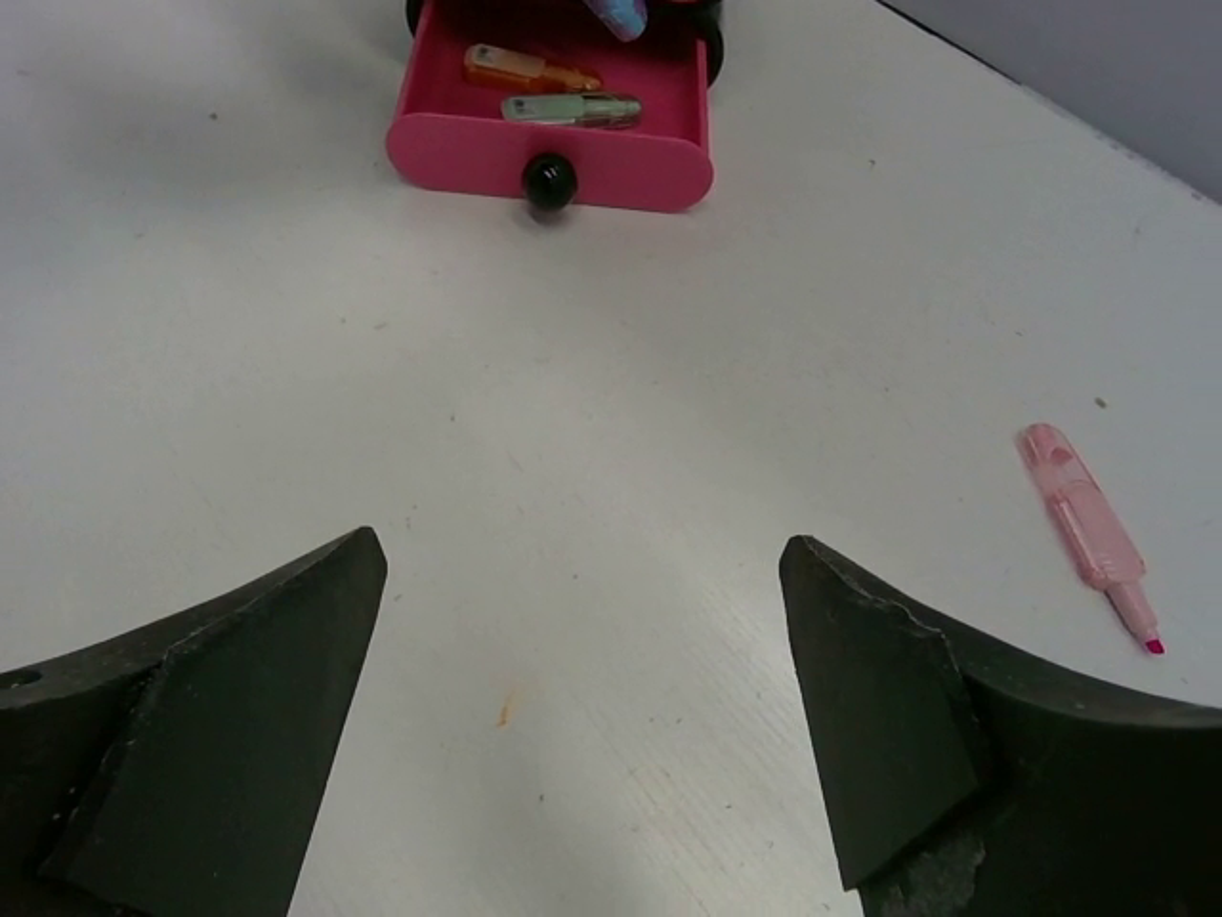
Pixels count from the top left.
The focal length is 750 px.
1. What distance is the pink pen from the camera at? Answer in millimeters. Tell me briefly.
I'd estimate 331 mm.
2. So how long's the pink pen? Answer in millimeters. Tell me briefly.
115 mm, roughly.
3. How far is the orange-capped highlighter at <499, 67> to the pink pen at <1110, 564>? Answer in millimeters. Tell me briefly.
Just about 428 mm.
